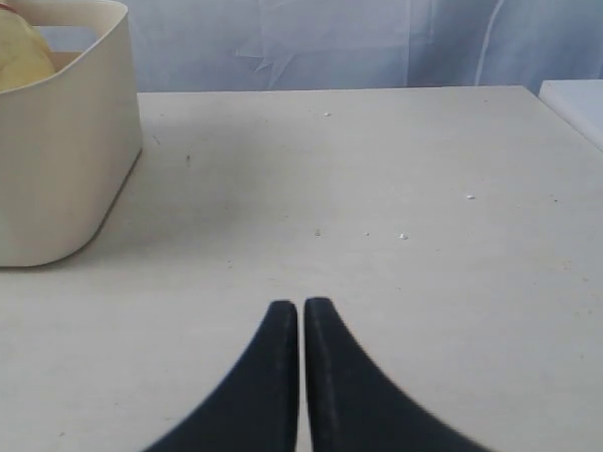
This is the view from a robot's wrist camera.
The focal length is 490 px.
* **excess range of the spot at (30, 384) relative to the spot at (290, 335):** 21.2 cm
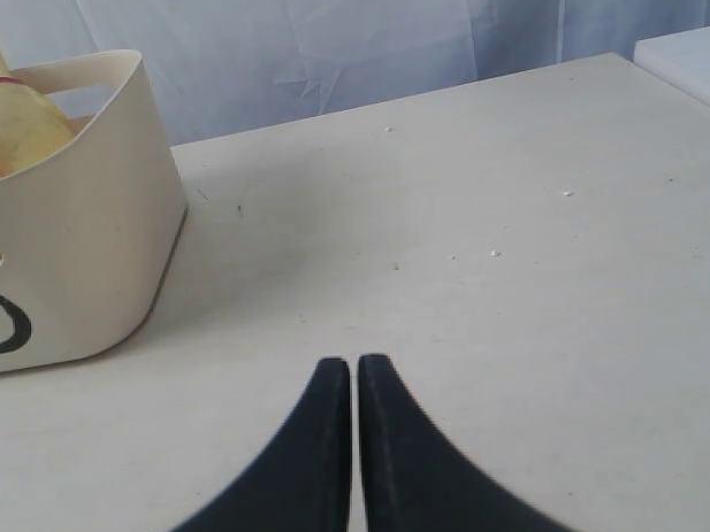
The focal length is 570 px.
* **excess range of the spot at (630, 61) relative to the spot at (678, 248):** 26.3 cm
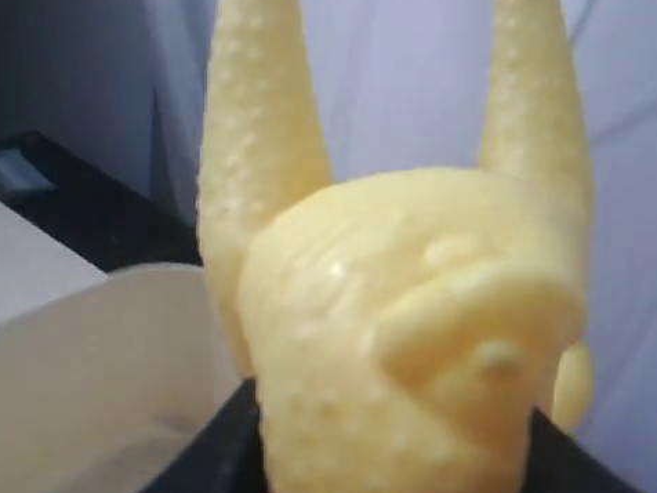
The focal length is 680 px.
* **excess range of the spot at (53, 260) relative to the spot at (3, 442):** 22.5 cm
